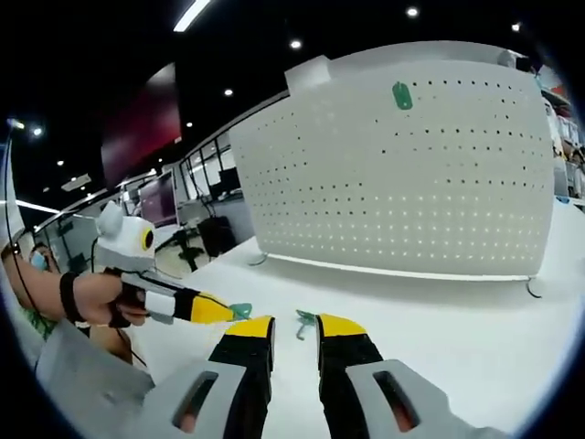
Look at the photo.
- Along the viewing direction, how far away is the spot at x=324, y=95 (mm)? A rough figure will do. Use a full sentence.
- From the viewpoint of this photo, the spot at x=324, y=95 is 280 mm away.
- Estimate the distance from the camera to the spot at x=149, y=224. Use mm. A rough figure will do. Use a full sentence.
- From where the picture was taken, the spot at x=149, y=224 is about 184 mm away.
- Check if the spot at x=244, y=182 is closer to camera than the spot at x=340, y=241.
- no
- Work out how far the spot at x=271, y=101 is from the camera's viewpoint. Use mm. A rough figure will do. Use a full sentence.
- From the lens, the spot at x=271, y=101 is about 3379 mm away.
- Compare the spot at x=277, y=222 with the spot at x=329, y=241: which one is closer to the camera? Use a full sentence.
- Depth-wise, of the spot at x=277, y=222 and the spot at x=329, y=241, the nearer is the spot at x=329, y=241.
